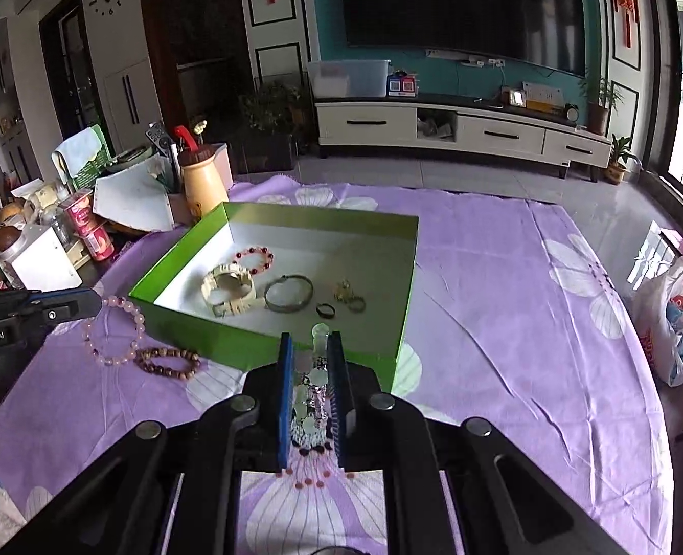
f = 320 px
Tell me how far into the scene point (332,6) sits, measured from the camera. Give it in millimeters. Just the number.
1457
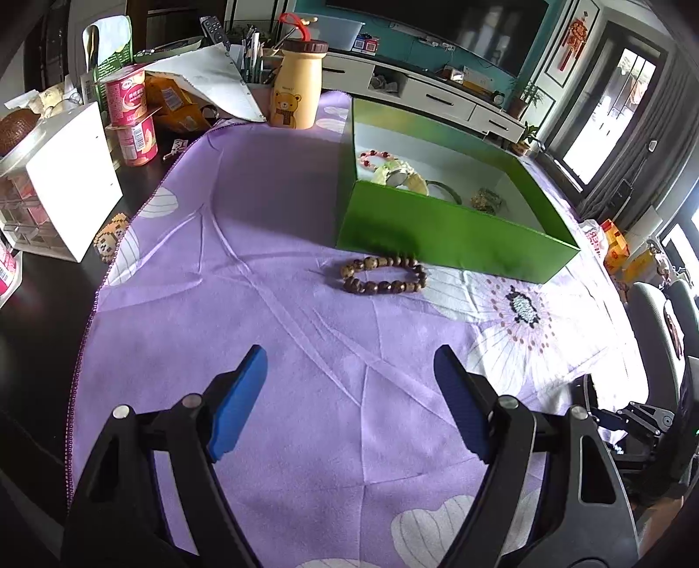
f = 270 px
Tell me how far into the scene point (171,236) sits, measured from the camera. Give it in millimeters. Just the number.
193
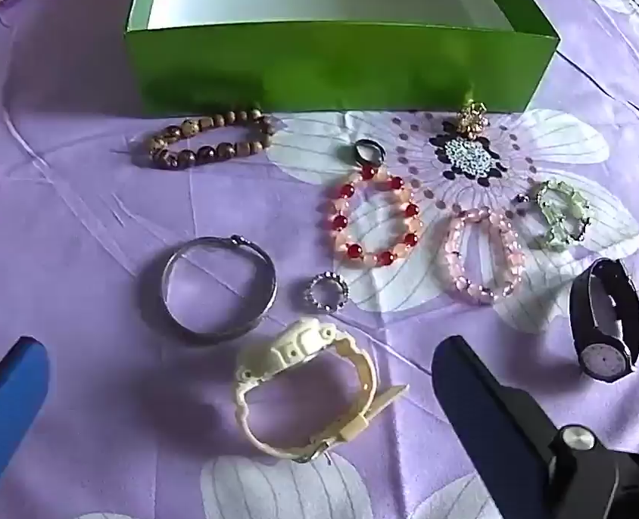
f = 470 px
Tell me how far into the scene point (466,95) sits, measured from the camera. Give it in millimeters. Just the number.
294
